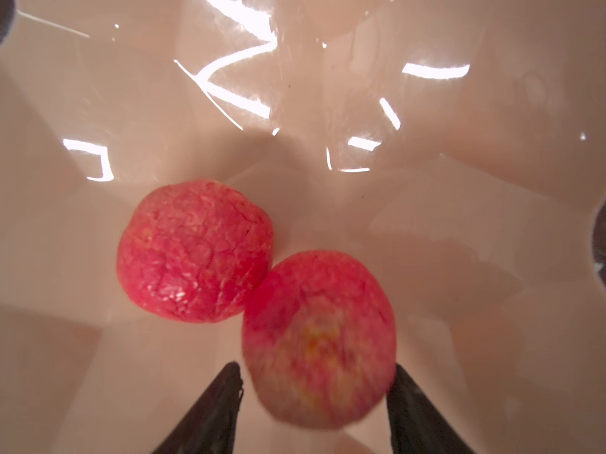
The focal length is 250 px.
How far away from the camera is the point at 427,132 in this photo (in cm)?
10.3

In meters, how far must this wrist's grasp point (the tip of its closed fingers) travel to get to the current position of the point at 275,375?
0.025

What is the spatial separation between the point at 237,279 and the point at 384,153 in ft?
0.268

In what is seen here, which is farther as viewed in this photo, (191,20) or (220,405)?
(191,20)

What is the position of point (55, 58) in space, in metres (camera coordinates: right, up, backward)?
(-0.097, 0.062, -0.104)

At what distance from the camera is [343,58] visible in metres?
0.103

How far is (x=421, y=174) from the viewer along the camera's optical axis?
111mm

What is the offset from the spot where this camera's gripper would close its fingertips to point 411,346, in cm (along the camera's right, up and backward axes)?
(4.5, 0.1, -1.8)

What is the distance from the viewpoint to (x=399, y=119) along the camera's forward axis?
0.348ft

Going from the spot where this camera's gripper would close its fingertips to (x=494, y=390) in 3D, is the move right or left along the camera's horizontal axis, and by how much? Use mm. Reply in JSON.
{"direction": "right", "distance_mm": 65}

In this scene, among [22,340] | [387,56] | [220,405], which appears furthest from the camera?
[22,340]

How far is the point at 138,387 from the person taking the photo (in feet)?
0.424

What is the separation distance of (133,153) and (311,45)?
9.5 cm

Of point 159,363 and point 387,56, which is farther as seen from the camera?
point 159,363

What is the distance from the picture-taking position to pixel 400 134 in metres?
0.109

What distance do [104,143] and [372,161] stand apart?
0.124 m

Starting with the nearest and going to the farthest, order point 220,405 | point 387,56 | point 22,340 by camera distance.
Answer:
point 220,405
point 387,56
point 22,340

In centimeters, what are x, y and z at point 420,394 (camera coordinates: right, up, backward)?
(3.5, -4.6, -7.4)

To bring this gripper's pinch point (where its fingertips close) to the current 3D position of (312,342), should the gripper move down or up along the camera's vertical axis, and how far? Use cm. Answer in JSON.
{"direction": "up", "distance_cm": 2.0}

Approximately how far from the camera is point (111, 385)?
4.97 inches

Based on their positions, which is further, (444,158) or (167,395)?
(167,395)

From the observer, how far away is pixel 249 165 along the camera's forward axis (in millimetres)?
133

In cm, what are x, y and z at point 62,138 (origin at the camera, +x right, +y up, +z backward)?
(-10.5, 3.6, -11.5)

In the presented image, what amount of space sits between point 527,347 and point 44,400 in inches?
7.69

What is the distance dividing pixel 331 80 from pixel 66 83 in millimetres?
109

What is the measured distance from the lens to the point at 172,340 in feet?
0.455

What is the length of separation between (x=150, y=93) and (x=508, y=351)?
17.5 cm
